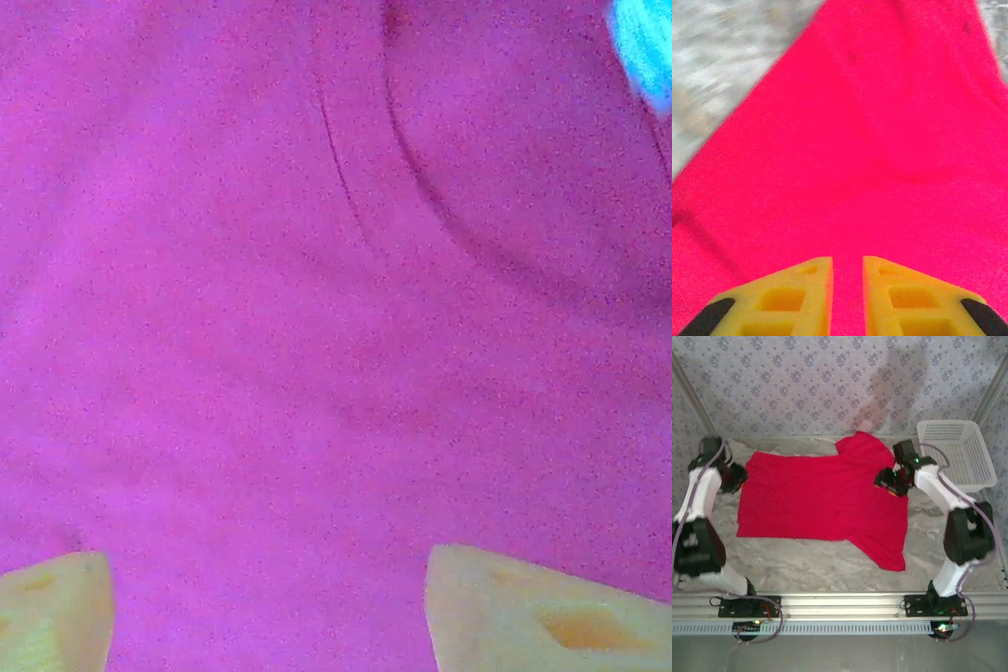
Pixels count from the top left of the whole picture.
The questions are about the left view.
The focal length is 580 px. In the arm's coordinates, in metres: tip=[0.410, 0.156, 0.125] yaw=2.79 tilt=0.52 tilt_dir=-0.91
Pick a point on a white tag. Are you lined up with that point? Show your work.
White tag: pixel (669, 49)
Going straight down, the gripper lands at: (414, 409)
Gap right in the picture ~ 0.061 m
Gap up in the picture ~ 0.099 m
Picture right, in the arm's axes = (cos(yaw), sin(yaw)) = (cos(2.79), sin(2.79)) = (-0.939, 0.344)
Picture up, in the arm's axes = (-sin(yaw), cos(yaw)) = (-0.344, -0.939)
Move = gap right * picture right + gap up * picture up = 0.061 * (-0.939, 0.344) + 0.099 * (-0.344, -0.939) = (-0.091, -0.072) m
Goal = tip + move = (0.410, 0.156) + (-0.091, -0.072) = (0.319, 0.084) m
Length of the move = sqrt((-0.091)**2 + (-0.072)**2) = 0.116 m
Lined up (within 0.02 m)? 0.116 >= 0.02, so no
